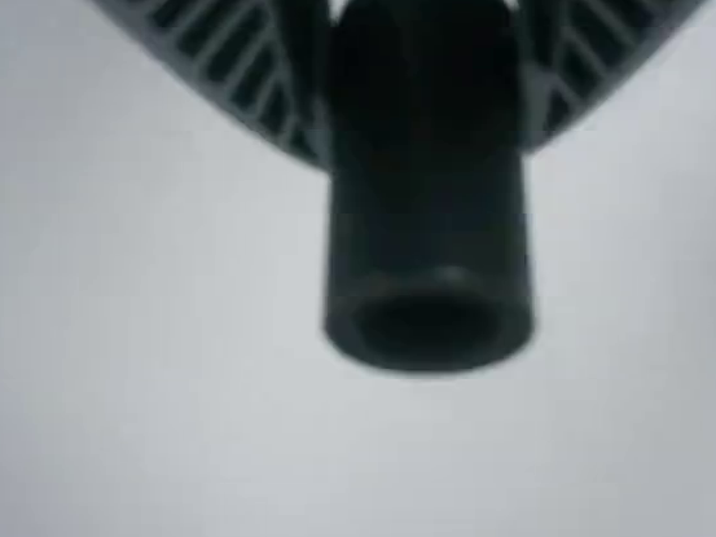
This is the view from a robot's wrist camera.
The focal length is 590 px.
### Need to know the nearer one: the point at (269, 291) or the black cylindrical sleeve. Don't guess: give "n/a" if it isn't shown.
black cylindrical sleeve

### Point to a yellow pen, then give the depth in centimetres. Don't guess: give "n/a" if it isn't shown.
n/a

### The point at (694, 404) is less than 50 cm from camera, true? Yes or no?
Yes

